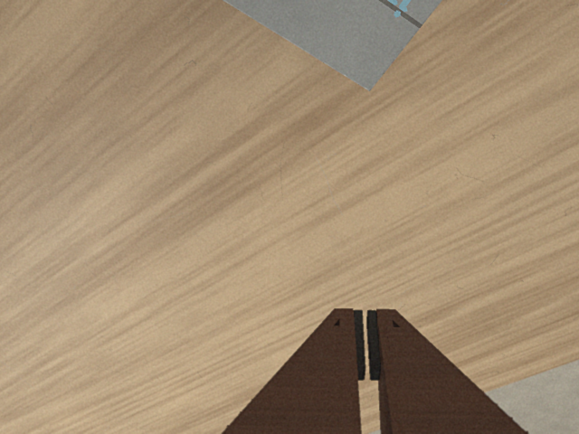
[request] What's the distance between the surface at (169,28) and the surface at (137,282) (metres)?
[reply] 0.170 m
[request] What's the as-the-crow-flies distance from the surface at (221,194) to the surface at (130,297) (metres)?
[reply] 0.109 m
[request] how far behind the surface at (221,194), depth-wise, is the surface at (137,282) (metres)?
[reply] 0.051 m
